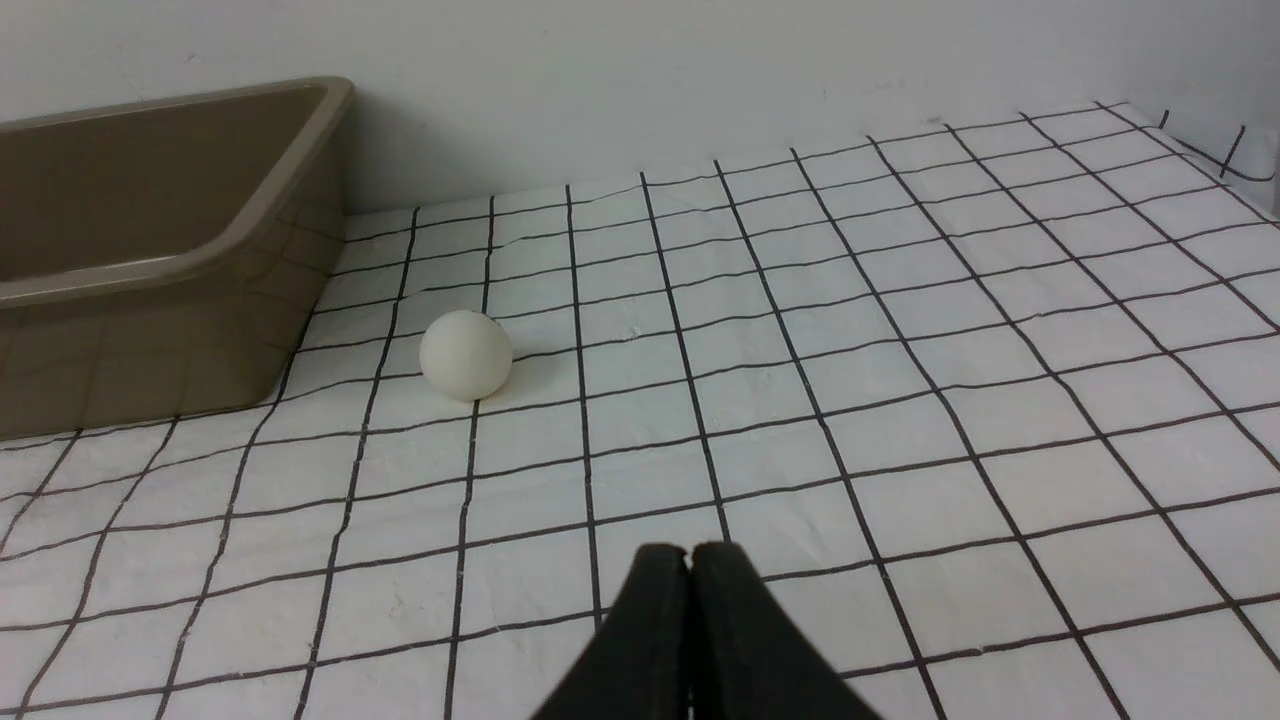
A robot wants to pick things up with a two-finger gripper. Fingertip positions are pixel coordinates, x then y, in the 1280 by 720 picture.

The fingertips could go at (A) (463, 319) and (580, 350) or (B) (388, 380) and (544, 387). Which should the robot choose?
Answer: B

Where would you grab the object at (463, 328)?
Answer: [[417, 356], [536, 392]]

